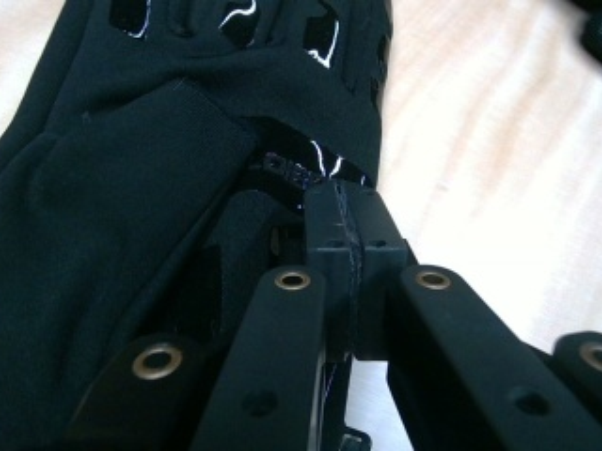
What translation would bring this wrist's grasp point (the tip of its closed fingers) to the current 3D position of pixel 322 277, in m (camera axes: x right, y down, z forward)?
(-0.009, 0.003, -0.037)

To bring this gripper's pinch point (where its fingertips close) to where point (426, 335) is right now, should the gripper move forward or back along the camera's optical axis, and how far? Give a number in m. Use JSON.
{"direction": "back", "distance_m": 0.049}

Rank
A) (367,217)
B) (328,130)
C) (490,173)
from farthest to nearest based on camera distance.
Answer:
(490,173), (328,130), (367,217)

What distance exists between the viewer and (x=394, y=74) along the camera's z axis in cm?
14.4

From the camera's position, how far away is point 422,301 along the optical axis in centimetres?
6.8

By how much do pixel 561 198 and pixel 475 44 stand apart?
2.71 inches

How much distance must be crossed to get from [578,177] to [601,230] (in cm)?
2.0

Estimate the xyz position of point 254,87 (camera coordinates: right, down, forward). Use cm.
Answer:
(-1.3, -4.0, 11.7)

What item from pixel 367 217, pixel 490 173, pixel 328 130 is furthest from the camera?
pixel 490 173

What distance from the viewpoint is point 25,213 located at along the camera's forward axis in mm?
94

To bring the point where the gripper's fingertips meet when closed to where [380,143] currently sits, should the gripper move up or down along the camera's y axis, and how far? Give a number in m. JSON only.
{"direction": "up", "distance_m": 0.032}

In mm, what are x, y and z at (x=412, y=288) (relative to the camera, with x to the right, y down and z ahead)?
(20, 11, 72)

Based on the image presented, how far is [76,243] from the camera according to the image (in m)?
0.093

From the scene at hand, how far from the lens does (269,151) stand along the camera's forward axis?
0.110 metres

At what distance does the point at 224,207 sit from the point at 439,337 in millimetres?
62

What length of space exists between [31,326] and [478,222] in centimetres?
12.2

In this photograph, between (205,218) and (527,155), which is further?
(527,155)

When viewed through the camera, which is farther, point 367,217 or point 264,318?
point 367,217

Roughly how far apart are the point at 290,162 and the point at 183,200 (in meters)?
0.030

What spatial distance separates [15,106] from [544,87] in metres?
0.179

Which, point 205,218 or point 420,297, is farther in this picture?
point 205,218

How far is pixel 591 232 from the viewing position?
13.4 cm

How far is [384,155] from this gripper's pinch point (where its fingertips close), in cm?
3.6

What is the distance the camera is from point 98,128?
10.4 cm

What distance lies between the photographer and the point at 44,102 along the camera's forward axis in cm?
10.4

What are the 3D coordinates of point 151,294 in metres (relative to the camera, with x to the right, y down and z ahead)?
(-0.034, 0.016, 0.092)

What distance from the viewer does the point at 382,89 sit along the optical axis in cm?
13.4
